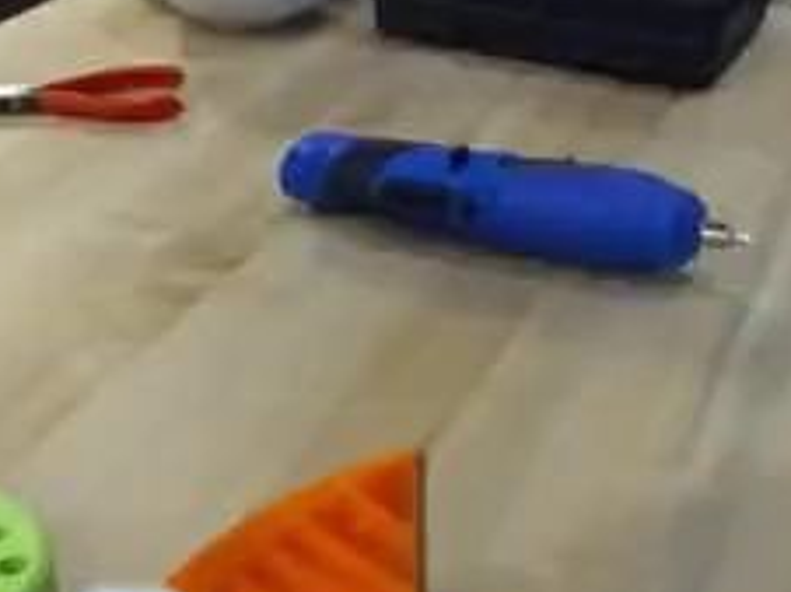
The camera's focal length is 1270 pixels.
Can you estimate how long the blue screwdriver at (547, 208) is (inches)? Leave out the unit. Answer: 9.0
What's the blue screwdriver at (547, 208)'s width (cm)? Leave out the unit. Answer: 4.3
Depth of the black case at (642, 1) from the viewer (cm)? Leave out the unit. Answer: 76.0
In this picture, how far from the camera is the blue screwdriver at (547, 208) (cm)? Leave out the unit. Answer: 57.8
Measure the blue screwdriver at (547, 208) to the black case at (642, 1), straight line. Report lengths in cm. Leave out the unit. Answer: 25.3
